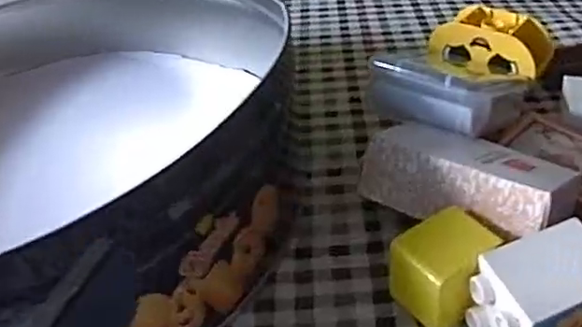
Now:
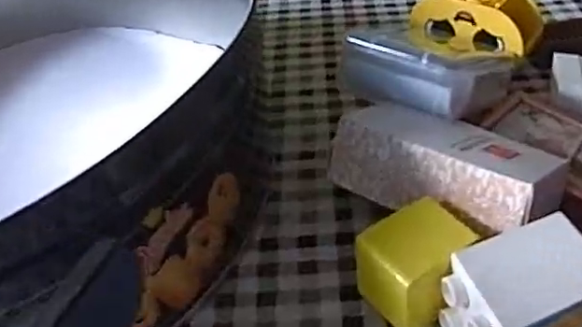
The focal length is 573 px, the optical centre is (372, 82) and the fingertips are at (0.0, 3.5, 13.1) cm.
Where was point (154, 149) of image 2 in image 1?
[204, 165]
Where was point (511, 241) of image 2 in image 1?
[531, 244]
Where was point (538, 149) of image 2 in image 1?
[552, 163]
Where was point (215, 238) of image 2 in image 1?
[256, 247]
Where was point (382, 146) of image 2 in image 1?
[410, 161]
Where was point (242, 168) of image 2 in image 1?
[278, 183]
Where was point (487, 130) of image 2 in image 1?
[505, 146]
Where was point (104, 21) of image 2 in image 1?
[130, 45]
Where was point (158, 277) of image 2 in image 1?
[206, 280]
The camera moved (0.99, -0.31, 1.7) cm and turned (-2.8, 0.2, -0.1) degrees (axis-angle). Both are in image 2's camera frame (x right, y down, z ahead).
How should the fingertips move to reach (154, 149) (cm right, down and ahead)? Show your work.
In image 1: (204, 165)
Lens distortion: too large to triangulate
Estimated depth ≈ 14.5 cm
Right of the camera ≈ -5.9 cm
Down from the camera ≈ 1.8 cm
Offset = (right, down, depth) - fingertips = (-5.9, 1.8, 14.5) - (0.0, 3.5, 13.1) = (-5.9, -1.7, 1.4) cm
Between the fingers? no
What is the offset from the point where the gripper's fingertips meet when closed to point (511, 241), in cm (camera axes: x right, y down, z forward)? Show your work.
In image 1: (531, 244)
Lens distortion: too large to triangulate
Estimated depth ≈ 15.6 cm
Right of the camera ≈ 4.0 cm
Down from the camera ≈ 4.6 cm
Offset = (right, down, depth) - fingertips = (4.0, 4.6, 15.6) - (0.0, 3.5, 13.1) = (4.0, 1.1, 2.5) cm
Between the fingers? no
